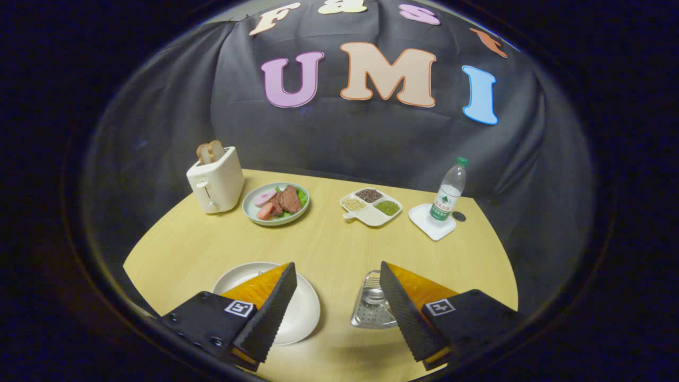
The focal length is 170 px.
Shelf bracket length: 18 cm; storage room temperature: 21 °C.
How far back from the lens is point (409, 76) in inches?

About 18.2 inches.

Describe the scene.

A two-jawed gripper reaches over a light wooden table set with a toaster, a bowl of food, a divided dish, a bottle and a white plate. Behind the table hangs a dark cloth decorated with large colorful letters.

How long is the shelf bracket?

The shelf bracket is 18 cm long.

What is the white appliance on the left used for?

It is a toaster, used for browning slices of bread.

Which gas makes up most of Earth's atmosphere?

Nitrogen

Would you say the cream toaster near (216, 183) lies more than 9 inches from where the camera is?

Yes

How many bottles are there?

There is one bottle.

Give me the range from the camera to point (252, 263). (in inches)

11.7 inches.

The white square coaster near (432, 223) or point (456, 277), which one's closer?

That would be point (456, 277).

